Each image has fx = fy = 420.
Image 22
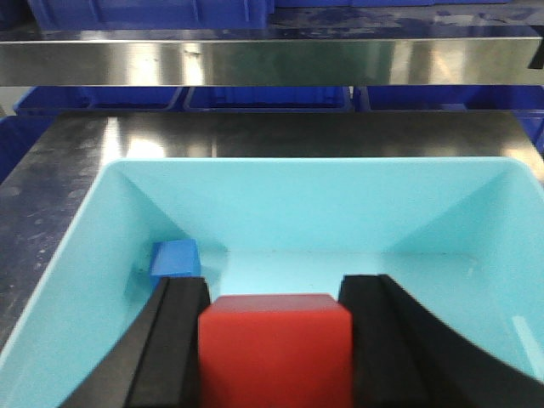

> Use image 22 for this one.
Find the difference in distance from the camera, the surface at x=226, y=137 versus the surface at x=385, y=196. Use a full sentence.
The front-to-back separation from the surface at x=385, y=196 back to the surface at x=226, y=137 is 18.5 cm.
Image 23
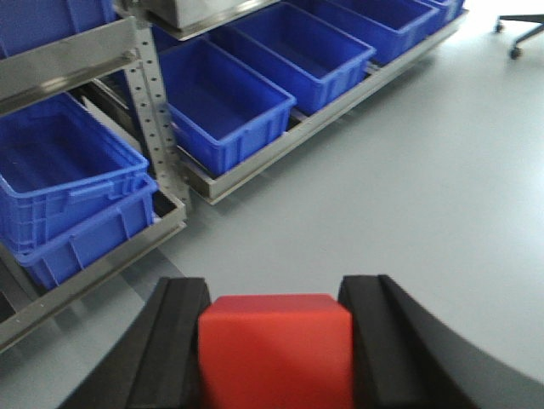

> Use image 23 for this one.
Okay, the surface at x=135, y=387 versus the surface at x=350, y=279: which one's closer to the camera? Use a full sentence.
Between the surface at x=135, y=387 and the surface at x=350, y=279, the lens is nearest to the surface at x=135, y=387.
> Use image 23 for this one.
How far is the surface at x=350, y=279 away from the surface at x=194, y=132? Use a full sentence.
The distance from the surface at x=350, y=279 to the surface at x=194, y=132 is 119.4 cm.
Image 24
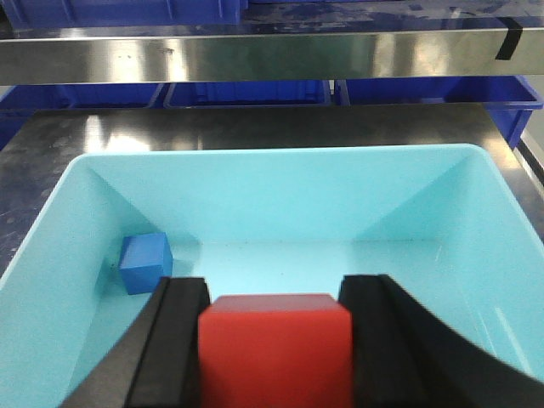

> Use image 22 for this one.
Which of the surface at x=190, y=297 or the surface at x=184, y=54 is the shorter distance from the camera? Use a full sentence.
Looking at the surface at x=190, y=297 and the surface at x=184, y=54, the camera sits closer to the surface at x=190, y=297.
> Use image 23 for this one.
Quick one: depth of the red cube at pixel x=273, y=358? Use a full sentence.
The camera sees the red cube at pixel x=273, y=358 at a depth of 9.3 cm.
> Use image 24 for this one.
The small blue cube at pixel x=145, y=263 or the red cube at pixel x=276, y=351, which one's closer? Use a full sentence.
The red cube at pixel x=276, y=351 and the small blue cube at pixel x=145, y=263 differ in depth, and the closer of them is the red cube.
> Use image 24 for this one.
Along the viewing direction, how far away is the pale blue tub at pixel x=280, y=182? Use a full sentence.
The image puts the pale blue tub at pixel x=280, y=182 at a depth of 34.5 cm.
